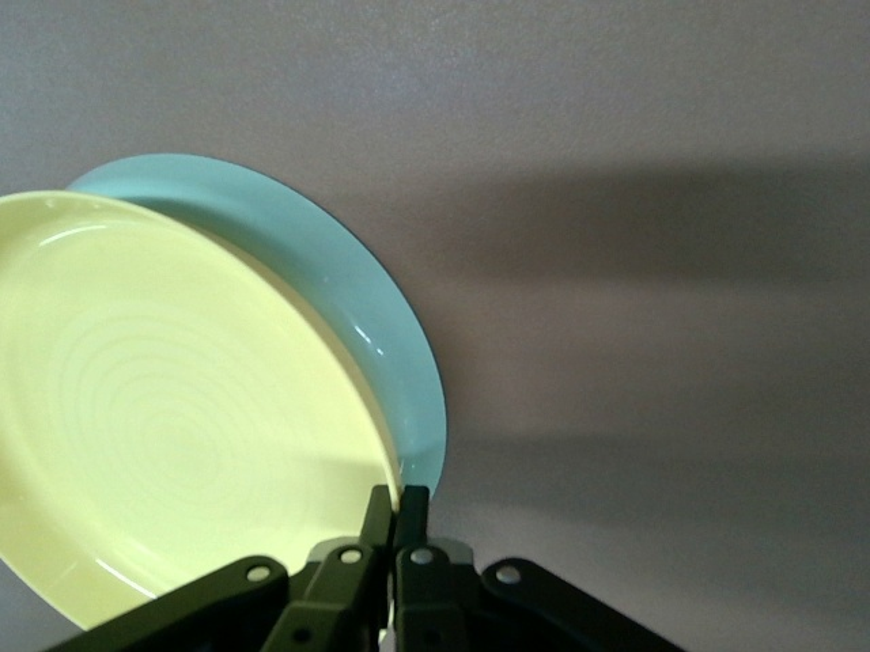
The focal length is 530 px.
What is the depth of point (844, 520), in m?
0.162
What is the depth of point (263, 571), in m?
0.110
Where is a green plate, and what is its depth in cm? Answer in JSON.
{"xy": [360, 319], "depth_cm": 16.9}
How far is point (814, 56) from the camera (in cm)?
12.1
